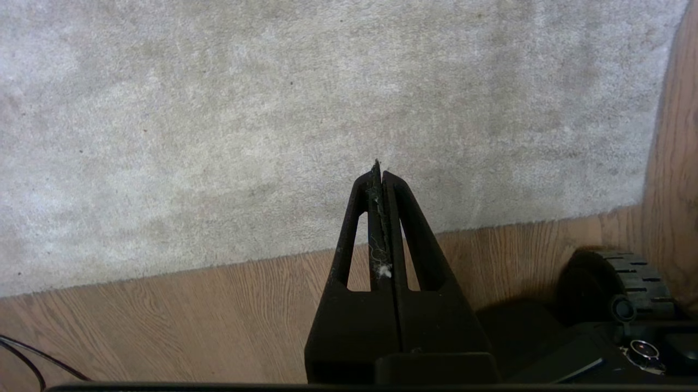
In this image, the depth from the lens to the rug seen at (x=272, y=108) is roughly 43.2 cm.
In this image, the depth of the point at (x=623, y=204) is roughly 46.7 cm.
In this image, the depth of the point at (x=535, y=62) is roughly 40.0 cm.
